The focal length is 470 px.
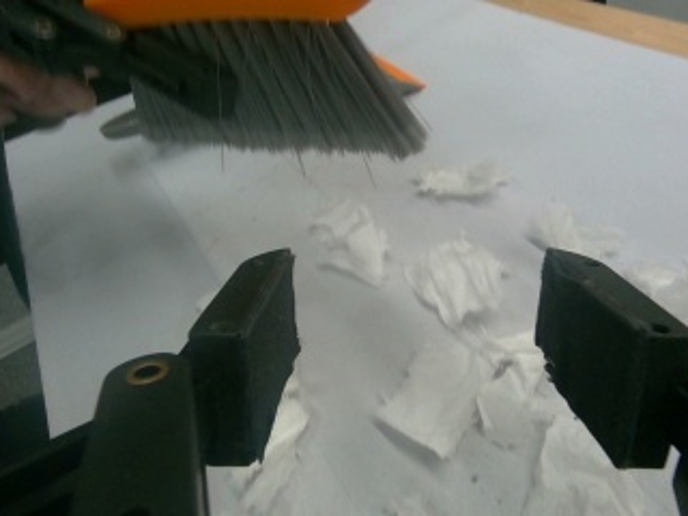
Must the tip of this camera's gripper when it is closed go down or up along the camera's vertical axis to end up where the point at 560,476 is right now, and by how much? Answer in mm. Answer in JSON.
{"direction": "down", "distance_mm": 73}

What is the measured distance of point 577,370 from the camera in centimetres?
8.6

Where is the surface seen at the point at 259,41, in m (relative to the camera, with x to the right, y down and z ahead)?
(-0.032, -0.083, 0.180)

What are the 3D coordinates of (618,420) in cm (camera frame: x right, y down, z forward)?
(4.5, 2.7, 7.4)

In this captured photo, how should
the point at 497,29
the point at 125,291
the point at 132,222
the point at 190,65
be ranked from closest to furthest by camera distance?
the point at 190,65 < the point at 125,291 < the point at 132,222 < the point at 497,29

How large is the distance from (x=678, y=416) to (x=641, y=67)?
38.1cm

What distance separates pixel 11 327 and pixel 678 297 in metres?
1.479

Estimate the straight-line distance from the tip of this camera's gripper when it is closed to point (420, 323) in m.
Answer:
0.130

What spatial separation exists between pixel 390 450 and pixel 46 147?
0.437 m

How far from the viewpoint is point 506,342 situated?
21.1 centimetres

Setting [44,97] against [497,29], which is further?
[497,29]

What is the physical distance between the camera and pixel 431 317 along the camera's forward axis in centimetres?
23.8

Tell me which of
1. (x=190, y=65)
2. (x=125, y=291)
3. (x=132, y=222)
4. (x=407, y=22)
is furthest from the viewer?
(x=407, y=22)

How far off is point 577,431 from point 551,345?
10.6 centimetres

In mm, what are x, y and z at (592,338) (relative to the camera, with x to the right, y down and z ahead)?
(44, 14, 80)

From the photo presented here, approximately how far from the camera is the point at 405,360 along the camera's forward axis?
225 millimetres

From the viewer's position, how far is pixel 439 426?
194mm

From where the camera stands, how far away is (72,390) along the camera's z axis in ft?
0.856

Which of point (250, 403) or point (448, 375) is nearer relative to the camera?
point (250, 403)

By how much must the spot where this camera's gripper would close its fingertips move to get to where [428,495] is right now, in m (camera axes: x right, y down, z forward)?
(0.017, 0.085, 0.070)

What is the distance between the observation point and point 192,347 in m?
0.072

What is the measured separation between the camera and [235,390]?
73 mm

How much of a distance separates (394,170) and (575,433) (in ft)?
0.684

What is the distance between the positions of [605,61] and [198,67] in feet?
1.117

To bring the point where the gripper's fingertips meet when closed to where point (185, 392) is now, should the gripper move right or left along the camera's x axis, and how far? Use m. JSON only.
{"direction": "left", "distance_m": 0.038}

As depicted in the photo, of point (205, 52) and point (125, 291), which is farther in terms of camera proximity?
point (125, 291)

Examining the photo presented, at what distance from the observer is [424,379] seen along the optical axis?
209 mm
